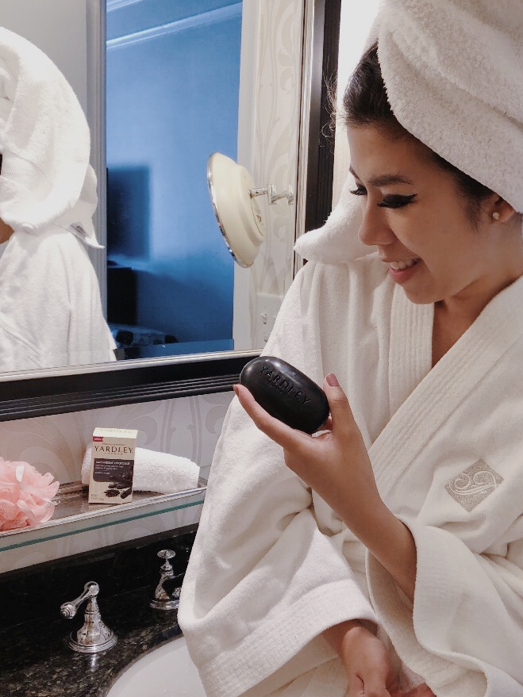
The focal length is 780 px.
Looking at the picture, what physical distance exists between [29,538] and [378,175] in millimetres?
699

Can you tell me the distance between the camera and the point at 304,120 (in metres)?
1.50

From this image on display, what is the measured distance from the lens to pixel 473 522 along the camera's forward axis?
0.90 m

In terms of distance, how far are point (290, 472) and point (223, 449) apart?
0.10 m

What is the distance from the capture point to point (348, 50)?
1538 mm

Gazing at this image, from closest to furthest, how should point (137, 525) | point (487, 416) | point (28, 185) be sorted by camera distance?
point (487, 416) < point (28, 185) < point (137, 525)

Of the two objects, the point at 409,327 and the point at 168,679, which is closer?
the point at 409,327

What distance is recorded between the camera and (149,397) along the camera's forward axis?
1328 mm

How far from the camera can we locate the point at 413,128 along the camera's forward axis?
0.79 m

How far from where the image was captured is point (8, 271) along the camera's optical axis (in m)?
1.13

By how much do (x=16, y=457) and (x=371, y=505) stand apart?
0.65 m

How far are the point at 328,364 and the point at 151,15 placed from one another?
623 millimetres

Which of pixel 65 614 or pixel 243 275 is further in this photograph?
pixel 243 275

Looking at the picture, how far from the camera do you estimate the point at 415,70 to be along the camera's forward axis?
2.56 feet

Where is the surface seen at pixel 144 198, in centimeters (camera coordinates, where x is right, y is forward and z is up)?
(-19, 127, 24)

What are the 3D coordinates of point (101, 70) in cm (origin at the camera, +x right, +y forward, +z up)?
(-24, 119, 42)

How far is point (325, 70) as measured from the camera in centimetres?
151

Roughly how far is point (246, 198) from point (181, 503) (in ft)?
1.83

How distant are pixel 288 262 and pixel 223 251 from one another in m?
0.17

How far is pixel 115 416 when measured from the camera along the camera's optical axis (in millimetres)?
1337

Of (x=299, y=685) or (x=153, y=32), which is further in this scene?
(x=153, y=32)

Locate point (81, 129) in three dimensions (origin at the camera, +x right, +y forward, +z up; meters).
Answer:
(-0.27, 1.18, 0.33)

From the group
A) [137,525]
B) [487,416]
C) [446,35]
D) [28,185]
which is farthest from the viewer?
[137,525]
